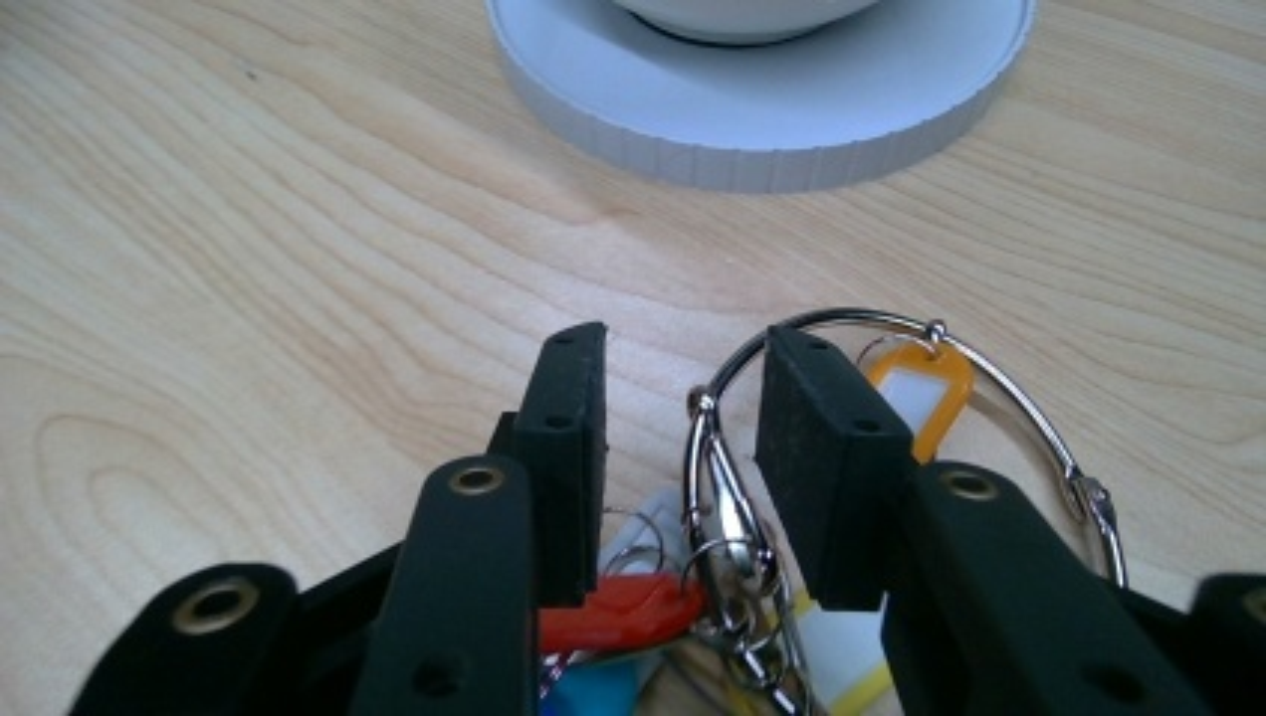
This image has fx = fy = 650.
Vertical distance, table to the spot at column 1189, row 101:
0 centimeters
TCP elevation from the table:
3 centimeters
